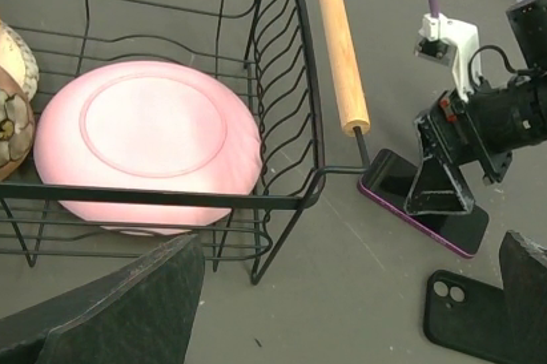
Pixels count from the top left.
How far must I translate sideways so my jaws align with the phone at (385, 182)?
My estimate is 3.8 cm to the right.
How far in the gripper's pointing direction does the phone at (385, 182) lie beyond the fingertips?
28.1 cm more.
